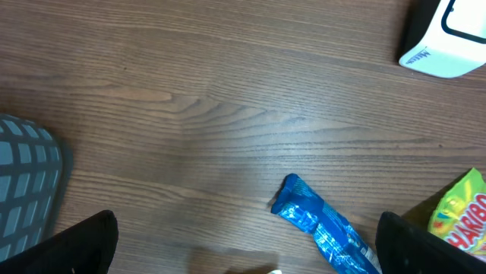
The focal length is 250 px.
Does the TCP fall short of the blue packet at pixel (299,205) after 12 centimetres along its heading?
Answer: yes
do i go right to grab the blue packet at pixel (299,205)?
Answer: yes
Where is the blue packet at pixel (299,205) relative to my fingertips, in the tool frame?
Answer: right: 7.0 centimetres, down: 13.9 centimetres and forward: 16.8 centimetres
